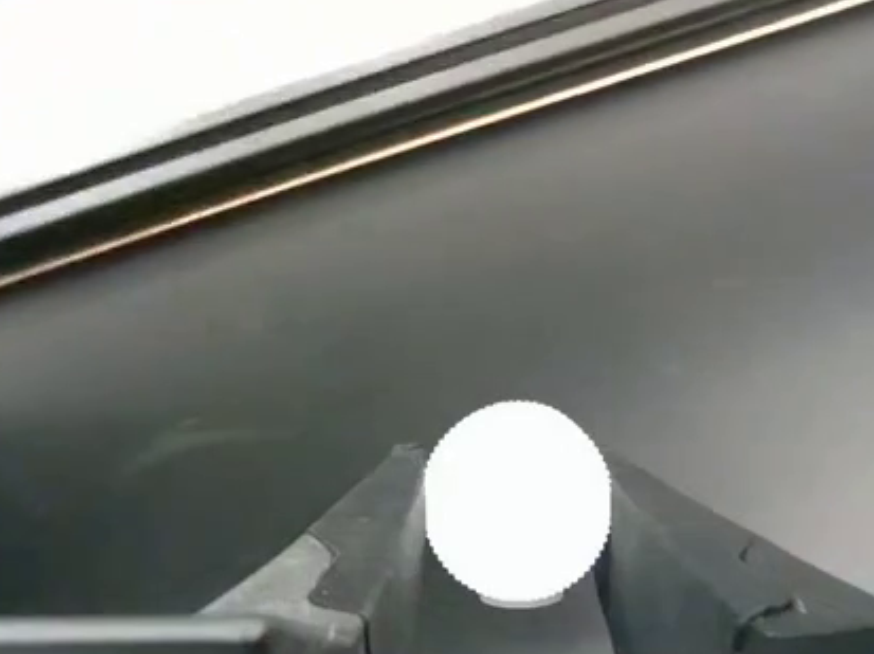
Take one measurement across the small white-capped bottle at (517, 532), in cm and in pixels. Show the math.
Physical span ≈ 3.0 cm
Endpoints: (517, 401), (517, 608)
Span in pixels = 608 − 401 = 207 px
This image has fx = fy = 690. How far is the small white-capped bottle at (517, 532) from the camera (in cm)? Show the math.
Depth = focal length × physical span ÷ span in pixels = 690 × 3.0 ÷ 207 = 10.0 cm
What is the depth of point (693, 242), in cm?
19.9
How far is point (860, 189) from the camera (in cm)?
20.0
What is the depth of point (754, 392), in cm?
18.7
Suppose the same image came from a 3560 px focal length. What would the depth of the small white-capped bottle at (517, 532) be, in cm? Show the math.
Depth = focal length × physical span ÷ span in pixels = 3560 × 3.0 ÷ 207 = 51.6 cm
